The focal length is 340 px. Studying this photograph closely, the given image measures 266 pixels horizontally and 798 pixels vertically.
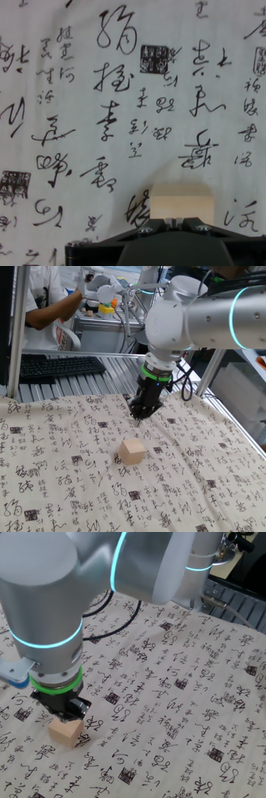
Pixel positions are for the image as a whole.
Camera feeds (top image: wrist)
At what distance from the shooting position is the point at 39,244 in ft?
1.264

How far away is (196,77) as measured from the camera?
1.174 ft

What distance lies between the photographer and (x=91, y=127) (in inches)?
14.76

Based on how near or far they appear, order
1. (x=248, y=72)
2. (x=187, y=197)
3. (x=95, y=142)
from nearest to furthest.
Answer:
(x=187, y=197) < (x=248, y=72) < (x=95, y=142)

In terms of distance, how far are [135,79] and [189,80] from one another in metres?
0.059

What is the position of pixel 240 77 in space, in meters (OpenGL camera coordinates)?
(0.116, 0.059, -0.351)

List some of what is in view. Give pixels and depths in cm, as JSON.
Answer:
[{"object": "block", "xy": [181, 200], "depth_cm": 31.3}]

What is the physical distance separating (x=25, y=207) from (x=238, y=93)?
26.3cm

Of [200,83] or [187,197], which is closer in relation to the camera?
[187,197]

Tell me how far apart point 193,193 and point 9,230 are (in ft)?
0.692

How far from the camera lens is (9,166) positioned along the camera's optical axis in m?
0.386

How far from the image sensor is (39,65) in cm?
38.0

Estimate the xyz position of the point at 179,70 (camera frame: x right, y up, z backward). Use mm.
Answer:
(50, 68, -361)

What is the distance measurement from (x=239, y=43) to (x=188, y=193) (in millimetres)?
168

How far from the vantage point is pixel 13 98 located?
1.261 ft

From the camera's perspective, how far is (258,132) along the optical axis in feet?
1.150

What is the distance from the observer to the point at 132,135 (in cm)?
37.0

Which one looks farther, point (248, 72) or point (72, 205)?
point (72, 205)
